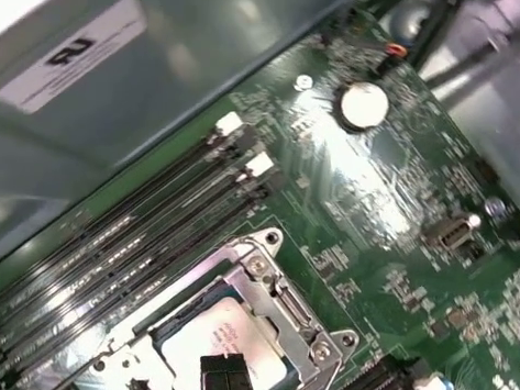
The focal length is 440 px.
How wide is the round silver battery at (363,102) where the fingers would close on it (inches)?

0.8 in

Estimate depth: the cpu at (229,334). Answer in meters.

0.183 m

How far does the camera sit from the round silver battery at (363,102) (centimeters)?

18.7 cm

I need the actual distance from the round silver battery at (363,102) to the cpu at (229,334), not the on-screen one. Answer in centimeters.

11.4 cm

